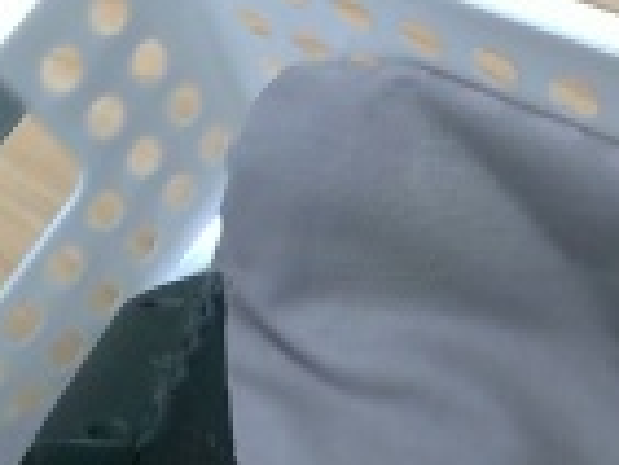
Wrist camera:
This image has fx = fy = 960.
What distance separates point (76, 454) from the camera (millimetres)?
roughly 70 mm

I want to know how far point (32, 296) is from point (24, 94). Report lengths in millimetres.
roughly 42 mm

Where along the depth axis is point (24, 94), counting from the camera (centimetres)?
roughly 17 cm

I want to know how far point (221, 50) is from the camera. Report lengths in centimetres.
roughly 20 cm

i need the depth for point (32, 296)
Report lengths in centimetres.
roughly 19 cm

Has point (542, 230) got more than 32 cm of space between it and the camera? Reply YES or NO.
NO

